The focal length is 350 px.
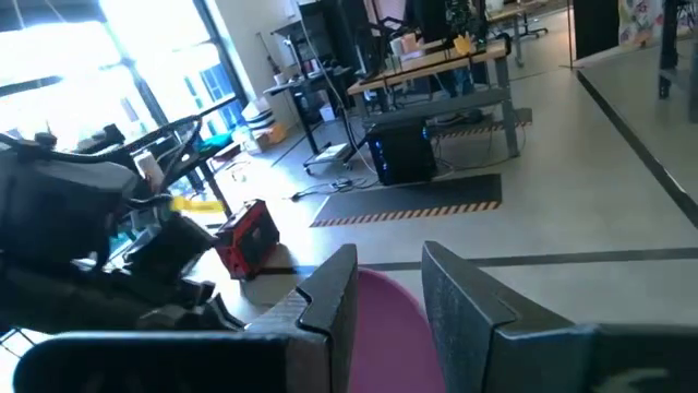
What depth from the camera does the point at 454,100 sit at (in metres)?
2.965

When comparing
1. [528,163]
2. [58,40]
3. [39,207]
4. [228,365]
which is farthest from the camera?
[58,40]

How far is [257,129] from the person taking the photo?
5.493 m

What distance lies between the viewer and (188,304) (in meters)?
0.313

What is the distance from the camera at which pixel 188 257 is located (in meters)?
0.295

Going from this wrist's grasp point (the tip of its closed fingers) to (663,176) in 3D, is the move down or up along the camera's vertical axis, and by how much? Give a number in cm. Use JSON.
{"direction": "up", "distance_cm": 14.4}

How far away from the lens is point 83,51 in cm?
355.8

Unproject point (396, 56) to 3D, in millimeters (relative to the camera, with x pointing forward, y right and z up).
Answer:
(3218, 372, 1283)

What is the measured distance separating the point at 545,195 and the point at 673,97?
5.877ft

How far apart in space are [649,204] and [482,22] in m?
1.837

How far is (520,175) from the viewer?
105.40 inches

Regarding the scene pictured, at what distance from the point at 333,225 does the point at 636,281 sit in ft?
6.426

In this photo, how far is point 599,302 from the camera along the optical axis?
5.016ft

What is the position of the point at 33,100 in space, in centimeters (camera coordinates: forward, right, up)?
(314.9, -291.2, 86.3)

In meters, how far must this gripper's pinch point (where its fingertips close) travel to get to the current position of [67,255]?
0.253

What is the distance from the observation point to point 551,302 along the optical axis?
5.254ft

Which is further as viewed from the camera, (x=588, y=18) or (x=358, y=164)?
(x=588, y=18)

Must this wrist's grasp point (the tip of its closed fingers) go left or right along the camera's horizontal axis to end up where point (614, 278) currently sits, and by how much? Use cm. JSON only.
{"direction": "right", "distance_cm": 118.3}

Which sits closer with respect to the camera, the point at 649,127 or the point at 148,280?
the point at 148,280

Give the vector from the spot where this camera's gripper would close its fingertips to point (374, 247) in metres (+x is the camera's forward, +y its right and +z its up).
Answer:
(2.315, 0.119, -0.328)

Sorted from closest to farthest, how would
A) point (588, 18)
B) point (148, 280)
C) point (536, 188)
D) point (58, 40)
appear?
point (148, 280) → point (536, 188) → point (58, 40) → point (588, 18)

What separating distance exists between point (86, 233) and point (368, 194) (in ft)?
9.648

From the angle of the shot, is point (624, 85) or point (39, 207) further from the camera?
point (624, 85)

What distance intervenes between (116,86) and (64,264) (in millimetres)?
4503

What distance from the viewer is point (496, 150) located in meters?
3.141

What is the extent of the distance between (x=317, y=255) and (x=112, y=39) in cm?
345.3

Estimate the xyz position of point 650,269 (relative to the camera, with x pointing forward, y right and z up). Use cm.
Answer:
(160.1, 135.2, -33.2)
